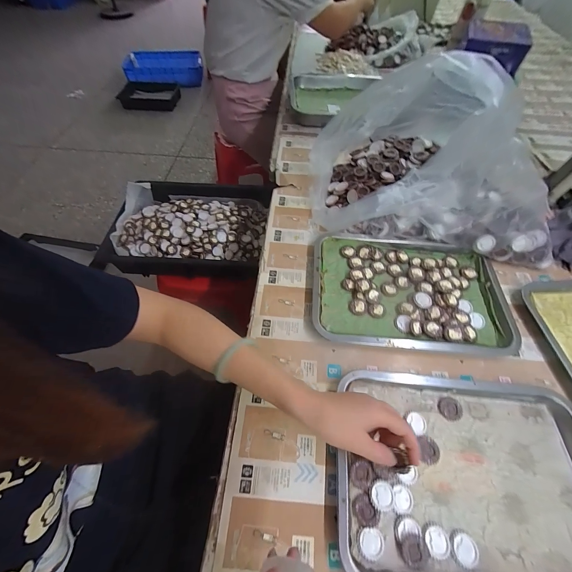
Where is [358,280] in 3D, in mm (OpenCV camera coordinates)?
(123, -9, 443)

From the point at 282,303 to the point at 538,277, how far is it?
0.47m

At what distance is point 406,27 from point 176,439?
1471mm

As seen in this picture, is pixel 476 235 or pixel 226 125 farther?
pixel 226 125

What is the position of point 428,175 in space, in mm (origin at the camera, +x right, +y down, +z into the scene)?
(238, -185, 437)

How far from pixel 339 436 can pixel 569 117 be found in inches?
45.97

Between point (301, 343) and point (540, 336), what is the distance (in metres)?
0.38

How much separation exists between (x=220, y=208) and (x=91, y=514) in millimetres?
700

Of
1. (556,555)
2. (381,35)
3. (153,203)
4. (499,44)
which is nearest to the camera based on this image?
(556,555)

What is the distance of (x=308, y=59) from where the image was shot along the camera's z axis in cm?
100.8

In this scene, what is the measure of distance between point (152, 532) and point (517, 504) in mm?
484

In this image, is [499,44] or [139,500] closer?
[139,500]

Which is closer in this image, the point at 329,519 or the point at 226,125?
the point at 329,519

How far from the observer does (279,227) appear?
1.713 feet

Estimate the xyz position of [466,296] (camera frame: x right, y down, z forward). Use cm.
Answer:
(30.2, 1.7, 43.7)

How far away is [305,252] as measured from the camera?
0.49 meters

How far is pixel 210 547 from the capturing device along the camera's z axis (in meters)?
0.28

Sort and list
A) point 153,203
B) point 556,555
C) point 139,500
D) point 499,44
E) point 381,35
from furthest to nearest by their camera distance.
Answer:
point 381,35 → point 153,203 → point 499,44 → point 139,500 → point 556,555

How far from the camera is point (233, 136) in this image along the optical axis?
1.15m

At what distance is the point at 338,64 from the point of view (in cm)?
91.1

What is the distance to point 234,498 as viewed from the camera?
297 millimetres

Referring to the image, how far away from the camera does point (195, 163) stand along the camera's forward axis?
199.3 cm

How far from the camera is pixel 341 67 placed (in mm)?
911
